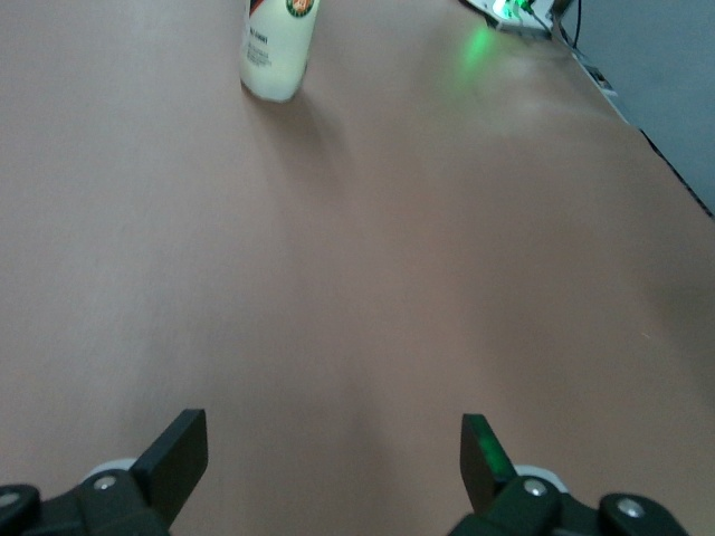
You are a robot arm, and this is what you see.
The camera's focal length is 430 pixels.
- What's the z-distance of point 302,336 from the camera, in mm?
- 344 millimeters.
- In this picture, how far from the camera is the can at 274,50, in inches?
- 17.4 inches.
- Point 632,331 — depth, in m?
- 0.463 meters.
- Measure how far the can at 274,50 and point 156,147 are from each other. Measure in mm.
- 155 millimeters.
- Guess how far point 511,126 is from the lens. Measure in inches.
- 25.0 inches.
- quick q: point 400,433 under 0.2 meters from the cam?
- Nope.
